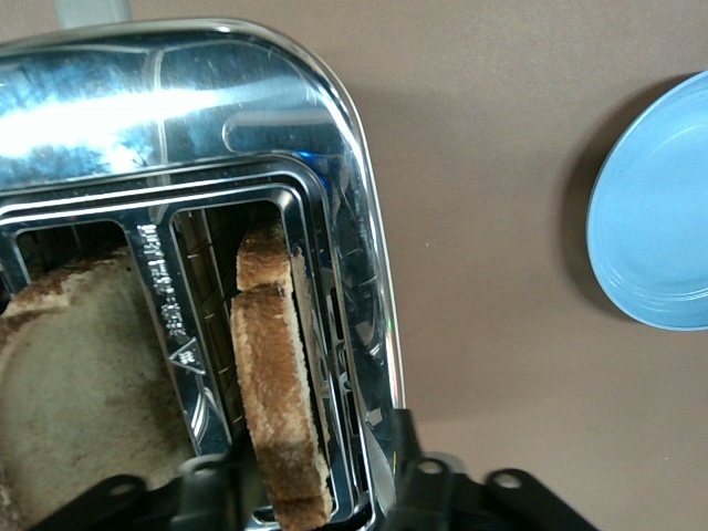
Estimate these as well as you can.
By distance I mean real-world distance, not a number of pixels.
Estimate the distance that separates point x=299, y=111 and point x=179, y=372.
10.3cm
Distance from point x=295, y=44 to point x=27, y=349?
11.9cm
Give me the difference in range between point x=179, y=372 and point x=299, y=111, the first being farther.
3.0cm
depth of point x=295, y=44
12.9cm
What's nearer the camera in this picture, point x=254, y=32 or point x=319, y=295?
point x=254, y=32
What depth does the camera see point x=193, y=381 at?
16.1cm
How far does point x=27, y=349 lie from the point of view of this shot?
12.2cm
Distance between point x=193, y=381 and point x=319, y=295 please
5.9cm
